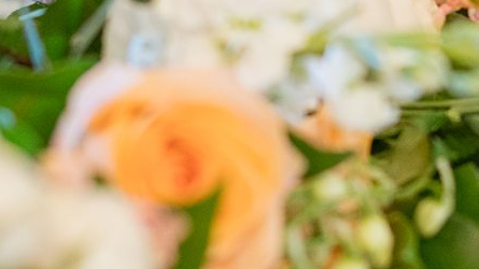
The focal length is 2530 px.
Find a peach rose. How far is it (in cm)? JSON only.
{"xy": [189, 157], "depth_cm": 74.4}
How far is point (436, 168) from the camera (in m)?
0.842
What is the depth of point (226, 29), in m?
0.774
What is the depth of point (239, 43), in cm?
77.2
